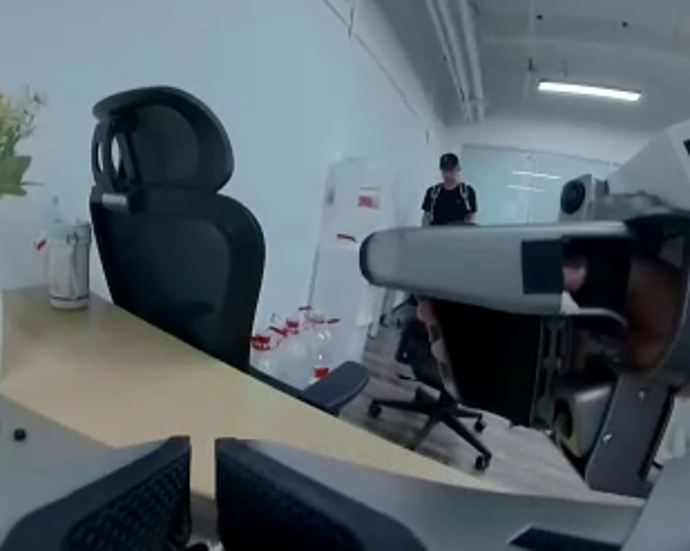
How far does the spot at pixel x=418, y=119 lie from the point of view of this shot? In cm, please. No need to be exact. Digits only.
348
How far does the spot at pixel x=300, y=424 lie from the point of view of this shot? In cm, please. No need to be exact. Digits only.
37
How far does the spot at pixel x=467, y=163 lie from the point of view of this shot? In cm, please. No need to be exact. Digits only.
495
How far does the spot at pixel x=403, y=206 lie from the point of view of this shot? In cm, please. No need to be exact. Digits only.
341
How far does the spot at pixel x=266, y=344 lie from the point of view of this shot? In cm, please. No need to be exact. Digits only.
127
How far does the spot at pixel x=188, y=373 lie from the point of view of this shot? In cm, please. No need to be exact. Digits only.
41
